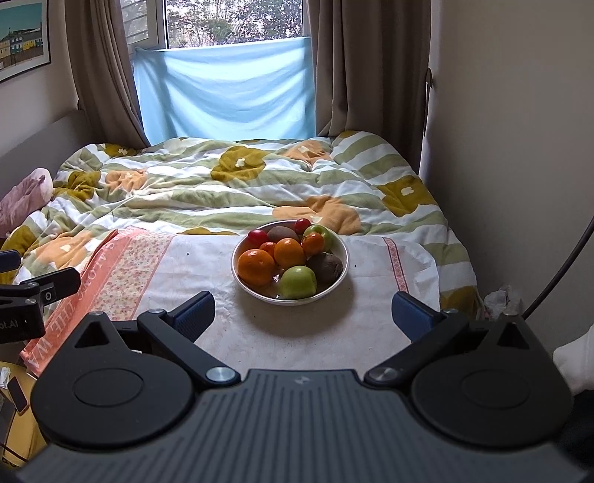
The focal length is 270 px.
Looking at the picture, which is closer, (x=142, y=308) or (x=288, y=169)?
(x=142, y=308)

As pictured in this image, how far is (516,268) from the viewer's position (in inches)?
27.03

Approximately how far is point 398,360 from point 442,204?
1.369 metres

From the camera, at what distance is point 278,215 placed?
2.956ft

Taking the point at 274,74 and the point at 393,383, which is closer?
the point at 393,383

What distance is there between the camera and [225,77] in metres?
1.447

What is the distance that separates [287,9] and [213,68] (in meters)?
0.568

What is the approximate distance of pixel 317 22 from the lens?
108.2cm

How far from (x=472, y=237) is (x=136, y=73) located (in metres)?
2.091

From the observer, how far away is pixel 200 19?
1.237m

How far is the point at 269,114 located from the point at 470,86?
1.146 m

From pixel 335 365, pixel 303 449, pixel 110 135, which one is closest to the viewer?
pixel 303 449

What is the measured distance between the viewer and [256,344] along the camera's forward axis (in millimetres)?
371

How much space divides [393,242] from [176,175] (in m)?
1.009

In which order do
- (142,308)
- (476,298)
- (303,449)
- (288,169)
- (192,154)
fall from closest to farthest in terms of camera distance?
1. (303,449)
2. (142,308)
3. (476,298)
4. (288,169)
5. (192,154)

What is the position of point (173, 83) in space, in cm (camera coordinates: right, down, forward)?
(-80.1, -91.4, 144.6)

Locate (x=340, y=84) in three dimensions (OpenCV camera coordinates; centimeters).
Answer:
(19.6, -69.3, 119.9)

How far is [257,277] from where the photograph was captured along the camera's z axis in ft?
1.392

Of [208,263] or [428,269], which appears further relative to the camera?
[208,263]

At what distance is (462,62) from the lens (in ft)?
2.894

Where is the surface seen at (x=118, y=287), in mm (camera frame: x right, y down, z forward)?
(-353, 114, 447)

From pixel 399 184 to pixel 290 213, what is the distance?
1.488 feet

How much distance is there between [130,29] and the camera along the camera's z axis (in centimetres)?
119.4
